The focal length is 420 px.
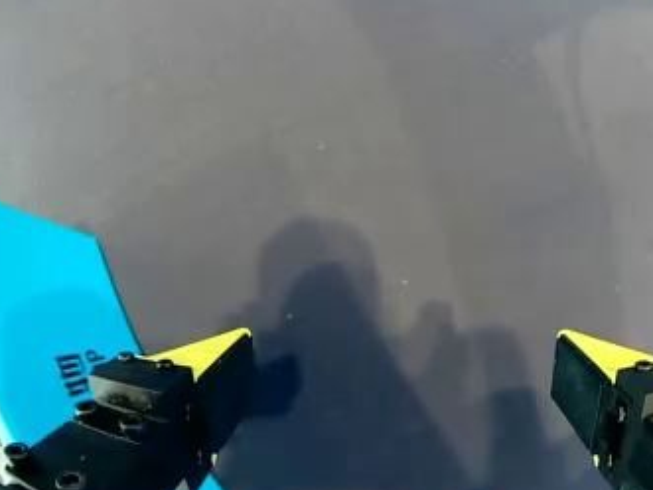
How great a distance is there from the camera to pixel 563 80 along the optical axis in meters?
0.267

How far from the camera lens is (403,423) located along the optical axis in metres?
0.242

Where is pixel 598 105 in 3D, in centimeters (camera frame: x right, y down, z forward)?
(21.2, -10.5, 26.3)

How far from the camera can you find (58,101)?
0.903 feet

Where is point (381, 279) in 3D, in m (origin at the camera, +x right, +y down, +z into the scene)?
(0.033, 0.021, 0.253)

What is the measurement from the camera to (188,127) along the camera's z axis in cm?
26.9

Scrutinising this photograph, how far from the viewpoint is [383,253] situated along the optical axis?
0.255m

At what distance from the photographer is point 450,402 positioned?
9.56 inches

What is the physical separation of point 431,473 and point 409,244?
0.500ft

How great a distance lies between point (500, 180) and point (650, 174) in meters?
0.140

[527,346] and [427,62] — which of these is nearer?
[527,346]

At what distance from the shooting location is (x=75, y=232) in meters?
0.240

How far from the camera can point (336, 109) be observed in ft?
0.878

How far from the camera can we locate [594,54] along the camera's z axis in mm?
269

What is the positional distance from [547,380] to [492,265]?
0.089 metres

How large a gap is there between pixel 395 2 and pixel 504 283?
0.729 feet

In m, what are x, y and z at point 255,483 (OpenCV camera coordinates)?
(-0.053, 0.156, 0.240)

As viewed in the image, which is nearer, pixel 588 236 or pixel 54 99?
pixel 588 236

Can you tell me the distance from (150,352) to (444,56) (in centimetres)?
28.9

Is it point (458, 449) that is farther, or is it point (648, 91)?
point (648, 91)

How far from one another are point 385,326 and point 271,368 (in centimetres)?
7.5
